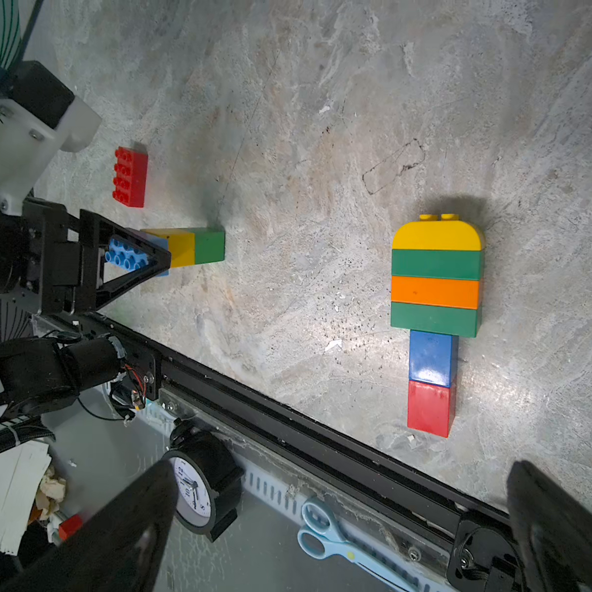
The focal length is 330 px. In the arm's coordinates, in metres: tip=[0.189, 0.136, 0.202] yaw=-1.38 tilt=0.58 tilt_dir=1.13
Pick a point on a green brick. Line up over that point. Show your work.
Green brick: pixel (435, 319)
Going straight down, the gripper lands at: (448, 336)
Gap right in the picture ~ -0.010 m
Gap up in the picture ~ 0.011 m
Picture right, in the arm's axes = (cos(yaw), sin(yaw)) = (cos(-1.38), sin(-1.38)) = (0.190, -0.982)
Picture up, in the arm's axes = (-sin(yaw), cos(yaw)) = (0.982, 0.190)
Move = gap right * picture right + gap up * picture up = -0.010 * (0.190, -0.982) + 0.011 * (0.982, 0.190) = (0.009, 0.012) m
Target = tip + move = (0.189, 0.136) + (0.009, 0.012) = (0.198, 0.148) m
Distance to move = sqrt(0.009**2 + 0.012**2) = 0.015 m
Already lined up (within 0.02 m)? 0.015 < 0.02, so yes
